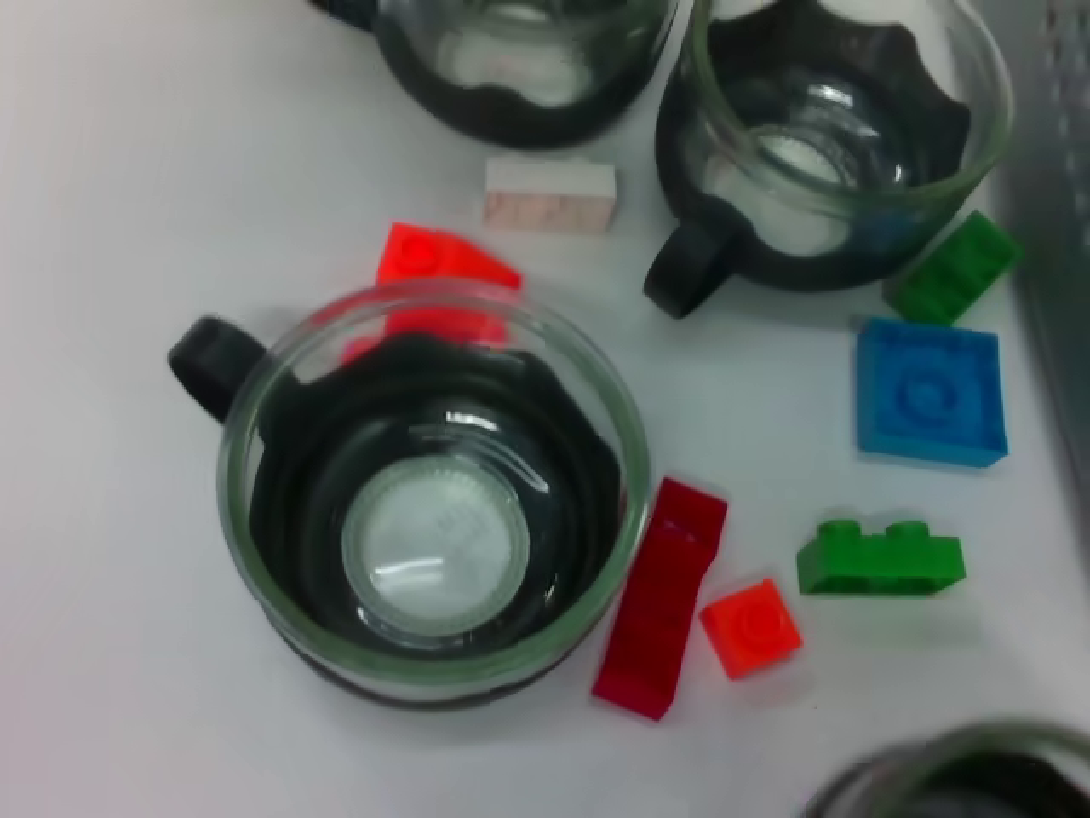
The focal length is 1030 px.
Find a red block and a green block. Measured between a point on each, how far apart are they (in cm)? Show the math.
Red block: at (751, 629), depth ≈ 22.3 cm
Green block: at (903, 561), depth ≈ 22.8 cm
Gap in the image plane ≈ 3.7 cm
Depth gap = 22.8 - 22.3 = 0.5 cm
Straight-line distance = √(gap in the image plane² + depth gap²) = √(3.7² + 0.5²) = 3.7 cm
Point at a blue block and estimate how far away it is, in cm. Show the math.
Location: (929, 392)
Edge pixels: (858, 384), (1001, 402)
Apparent size = √((1001 - 858)² + (402 - 384)²) = 144 px
Real size ≈ 3.5 cm
Depth = focal length · real size / apparent size = 1030 · 3.5 / 144 = 25.0 cm
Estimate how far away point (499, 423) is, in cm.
22.5
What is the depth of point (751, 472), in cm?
24.4
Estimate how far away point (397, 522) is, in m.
0.221
